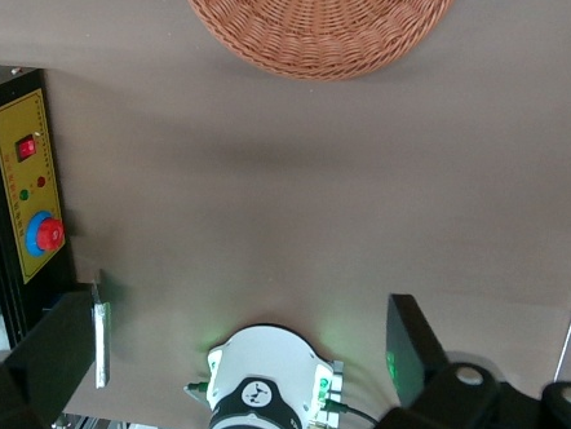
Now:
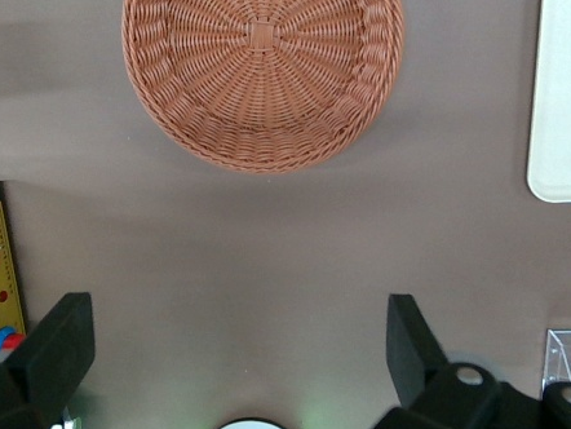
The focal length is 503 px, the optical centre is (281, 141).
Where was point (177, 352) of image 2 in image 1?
[205, 254]
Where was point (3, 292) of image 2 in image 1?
[41, 178]
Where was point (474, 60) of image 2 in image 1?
out of view
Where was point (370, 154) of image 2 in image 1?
[421, 71]
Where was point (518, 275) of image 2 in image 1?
[563, 215]
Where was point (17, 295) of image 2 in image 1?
[54, 183]
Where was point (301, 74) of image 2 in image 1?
out of view
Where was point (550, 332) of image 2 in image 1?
out of view
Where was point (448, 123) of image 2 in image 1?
[512, 44]
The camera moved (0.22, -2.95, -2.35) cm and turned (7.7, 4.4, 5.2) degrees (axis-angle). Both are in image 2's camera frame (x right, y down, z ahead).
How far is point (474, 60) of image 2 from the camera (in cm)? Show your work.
In image 1: out of view, so can't triangulate
Depth by eye ≈ 56.4 cm
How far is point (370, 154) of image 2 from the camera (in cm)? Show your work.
In image 1: (421, 71)
Lens distortion: small
Corrected for the turn = (421, 71) rotated by (-7.7, -4.4, -5.2) degrees = (375, 129)
Parallax in y = 129 - 154 = -25 px
Pixels from centre = 129 - 141 = -12 px
Depth = (focal length · move down - pixels from centre · move ahead) / parallax = (503 · (-2.95) - (-12) · (-2.35)) / (-25) = (-1483.85 - 28.2) / (-25) = -1512.05 / (-25) = 60.5 cm
